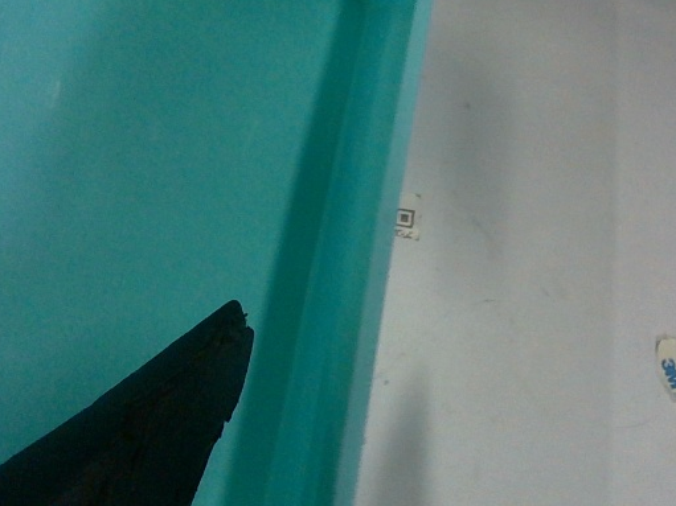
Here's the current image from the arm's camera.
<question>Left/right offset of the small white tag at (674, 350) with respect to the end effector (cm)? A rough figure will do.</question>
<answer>10 right</answer>
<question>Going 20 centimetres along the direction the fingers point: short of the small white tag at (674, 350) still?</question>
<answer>No</answer>
